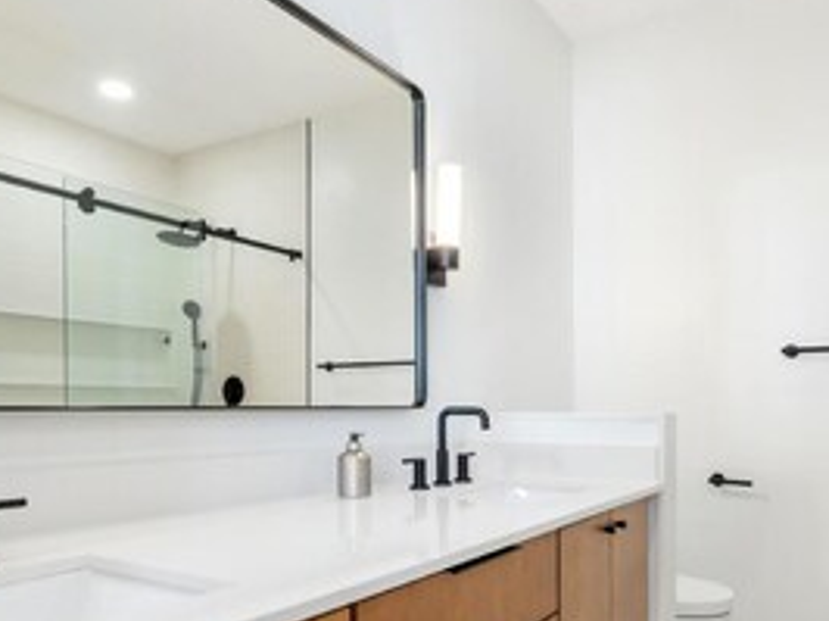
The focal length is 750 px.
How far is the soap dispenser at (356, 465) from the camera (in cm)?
167.1
